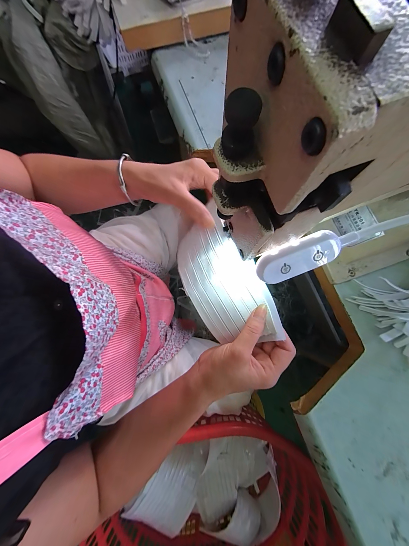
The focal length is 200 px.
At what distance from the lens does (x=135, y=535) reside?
599 millimetres

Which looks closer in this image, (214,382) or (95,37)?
(214,382)

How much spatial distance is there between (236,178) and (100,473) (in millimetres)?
370

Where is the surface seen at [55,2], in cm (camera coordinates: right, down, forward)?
(-33.9, -61.4, 44.9)

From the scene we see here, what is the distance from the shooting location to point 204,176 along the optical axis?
0.260m

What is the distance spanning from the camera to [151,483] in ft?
1.848

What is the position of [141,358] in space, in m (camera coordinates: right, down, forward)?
(-0.123, 0.168, 0.387)

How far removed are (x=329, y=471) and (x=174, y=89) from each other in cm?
83.2

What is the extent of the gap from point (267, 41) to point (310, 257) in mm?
153

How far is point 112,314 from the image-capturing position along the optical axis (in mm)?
224

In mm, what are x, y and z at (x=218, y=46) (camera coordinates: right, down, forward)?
(35, -564, 493)

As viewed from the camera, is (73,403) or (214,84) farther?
(214,84)

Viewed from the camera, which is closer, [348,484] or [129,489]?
[129,489]

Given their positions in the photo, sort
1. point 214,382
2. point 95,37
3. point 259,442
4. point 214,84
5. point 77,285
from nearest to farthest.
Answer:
point 77,285 → point 214,382 → point 214,84 → point 95,37 → point 259,442

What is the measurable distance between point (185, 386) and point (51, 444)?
0.138 metres

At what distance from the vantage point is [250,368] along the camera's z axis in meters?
0.237

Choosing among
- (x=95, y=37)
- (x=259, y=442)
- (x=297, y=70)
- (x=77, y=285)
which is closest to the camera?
(x=297, y=70)

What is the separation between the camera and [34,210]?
22.9cm

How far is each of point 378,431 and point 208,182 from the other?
0.493m

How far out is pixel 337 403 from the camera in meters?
0.347

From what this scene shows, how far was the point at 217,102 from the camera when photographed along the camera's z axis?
461mm

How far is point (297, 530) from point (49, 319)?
862 mm

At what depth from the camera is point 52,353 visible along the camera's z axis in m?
0.184
